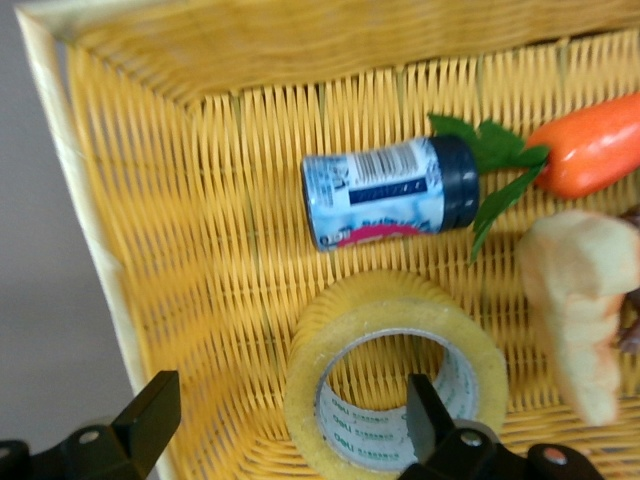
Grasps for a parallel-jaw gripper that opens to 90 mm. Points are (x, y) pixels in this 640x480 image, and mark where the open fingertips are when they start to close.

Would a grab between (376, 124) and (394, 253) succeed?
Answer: Yes

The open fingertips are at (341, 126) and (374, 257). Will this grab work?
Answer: Yes

